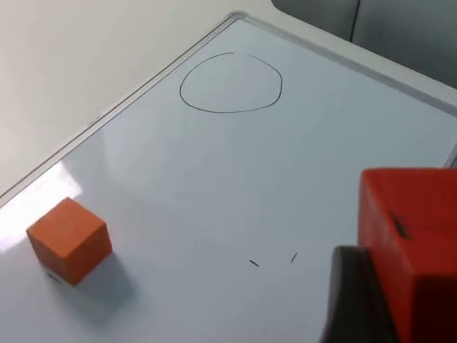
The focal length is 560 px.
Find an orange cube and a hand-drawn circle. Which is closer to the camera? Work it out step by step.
Orange cube: at (69, 240), depth ≈ 50.3 cm
Hand-drawn circle: at (230, 83), depth ≈ 74.2 cm
Comparison: 50.3 < 74.2
Closer: orange cube
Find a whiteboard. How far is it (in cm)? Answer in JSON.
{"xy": [222, 180], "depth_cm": 63.0}
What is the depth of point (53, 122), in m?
0.676
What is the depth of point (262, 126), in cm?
69.3
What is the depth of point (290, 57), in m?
0.792
